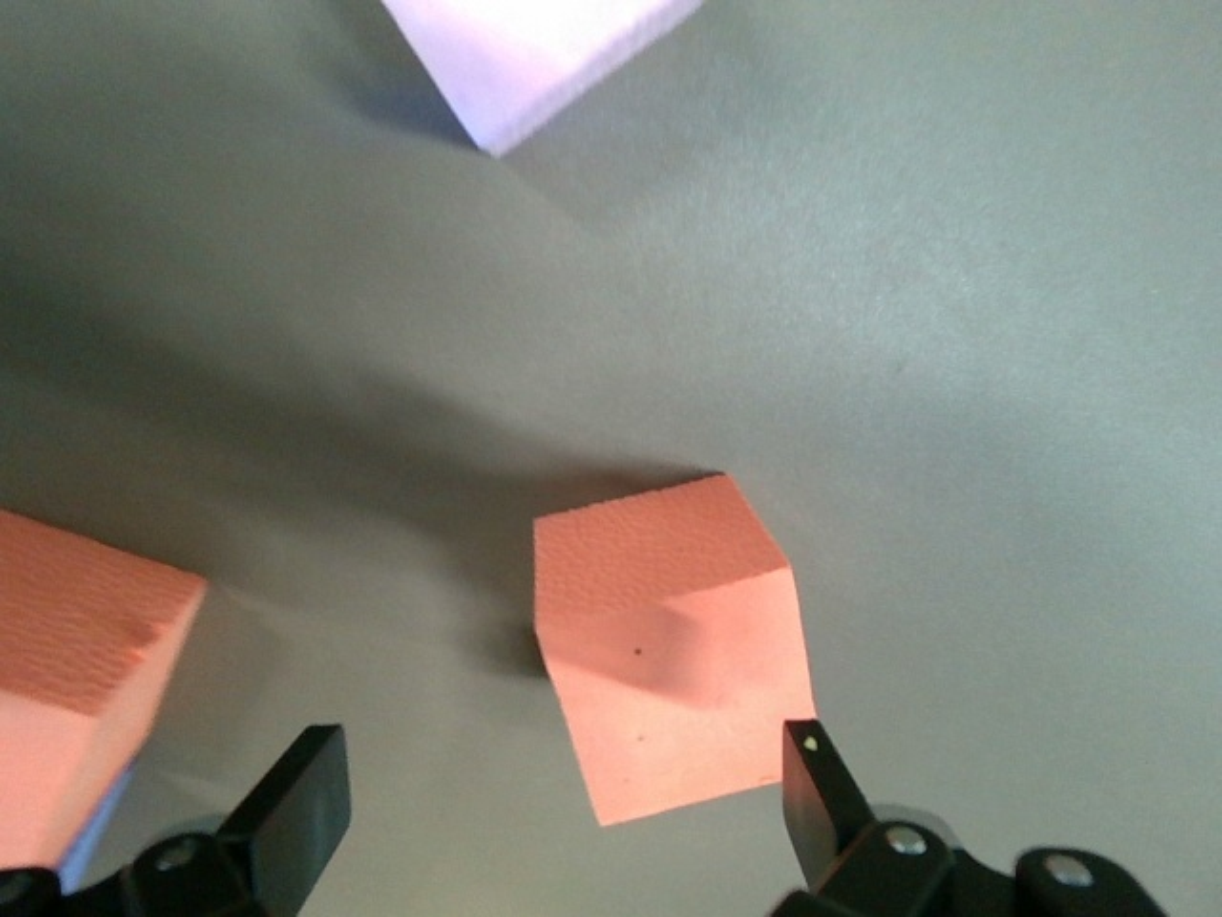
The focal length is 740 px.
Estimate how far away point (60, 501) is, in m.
0.199
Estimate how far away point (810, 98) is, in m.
0.185
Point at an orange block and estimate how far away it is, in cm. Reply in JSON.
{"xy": [669, 621], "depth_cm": 17.0}
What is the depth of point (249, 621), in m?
0.219
